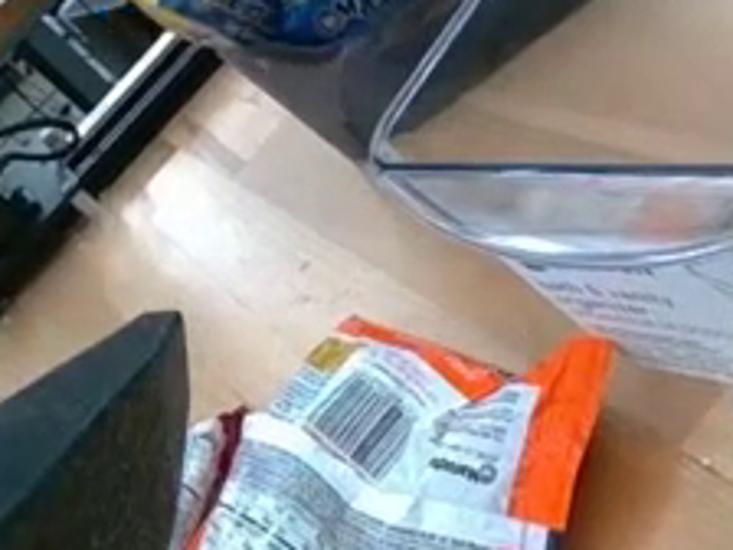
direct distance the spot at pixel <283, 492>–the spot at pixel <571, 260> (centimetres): 14.8
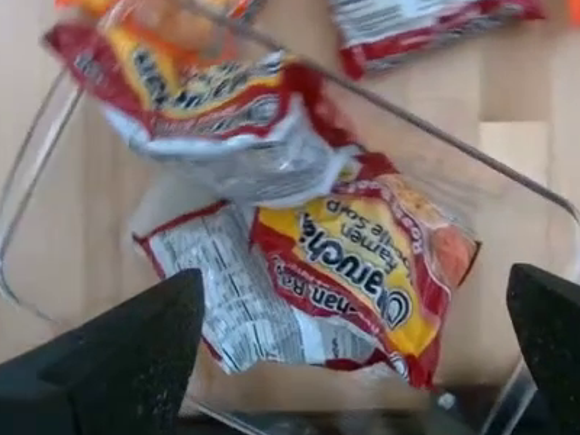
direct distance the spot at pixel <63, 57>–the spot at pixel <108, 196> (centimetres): 13.2
